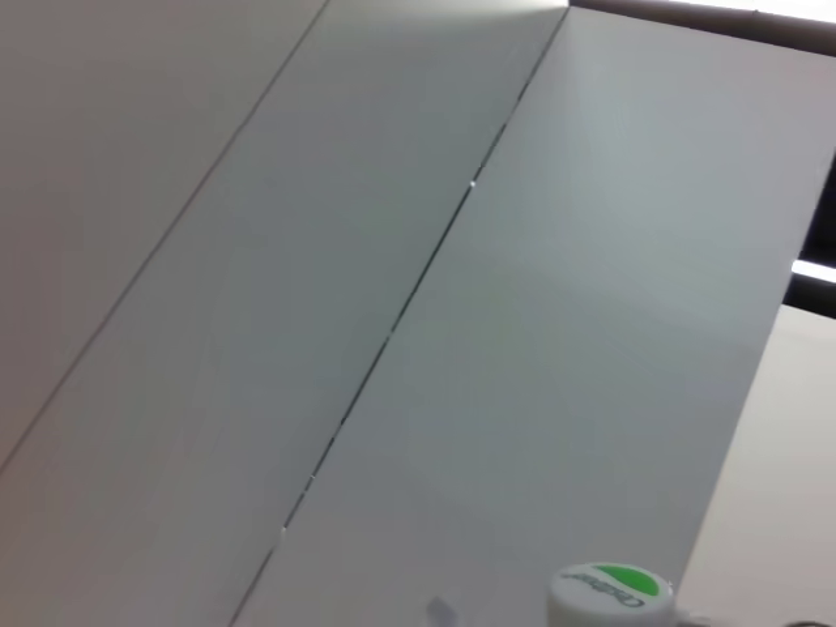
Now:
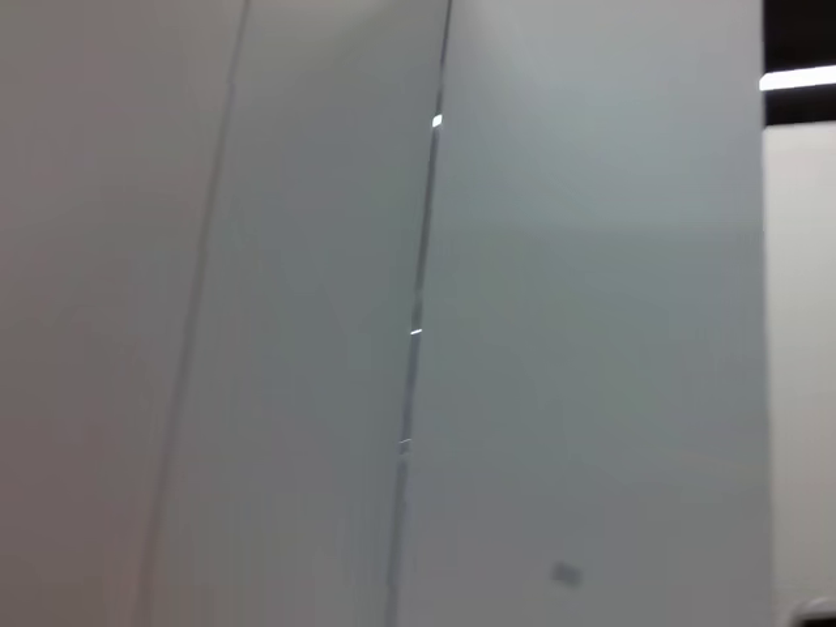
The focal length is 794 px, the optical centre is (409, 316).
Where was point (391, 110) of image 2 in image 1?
[462, 113]
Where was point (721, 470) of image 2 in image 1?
[659, 564]
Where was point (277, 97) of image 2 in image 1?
[364, 44]
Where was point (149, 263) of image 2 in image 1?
[187, 134]
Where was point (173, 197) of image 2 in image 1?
[233, 85]
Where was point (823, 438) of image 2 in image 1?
[755, 609]
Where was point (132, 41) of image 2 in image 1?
out of view
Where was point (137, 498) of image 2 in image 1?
[88, 354]
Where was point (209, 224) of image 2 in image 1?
[257, 128]
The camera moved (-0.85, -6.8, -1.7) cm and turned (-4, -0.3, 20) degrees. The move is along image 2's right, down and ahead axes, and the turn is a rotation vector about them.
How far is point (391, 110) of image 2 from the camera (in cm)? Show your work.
In image 1: (462, 113)
Lens distortion: small
Corrected for the turn = (462, 113) rotated by (4, 0.3, -20) degrees = (383, 47)
Disparity in y = 47 − 110 = -63 px
Pixels from centre = 47 − 316 = -269 px
Depth = (focal length × move down − pixels from centre × move ahead) ÷ disparity = (794 × (-6.8) − (-269) × (-1.7)) ÷ (-63) = (-5399.2 − 457.3) ÷ (-63) = -5856.5 ÷ (-63) = 93.0 cm
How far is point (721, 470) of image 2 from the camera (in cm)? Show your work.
In image 1: (659, 564)
Lens distortion: small
Corrected for the turn = (659, 564) rotated by (4, 0.3, -20) degrees = (719, 407)
Disparity in y = 407 − 470 = -63 px
Pixels from centre = 407 − 316 = 91 px
Depth = (focal length × move down − pixels from centre × move ahead) ÷ disparity = (794 × (-6.8) − 91 × (-1.7)) ÷ (-63) = (-5399.2 − (-154.7)) ÷ (-63) = -5244.5 ÷ (-63) = 83.2 cm
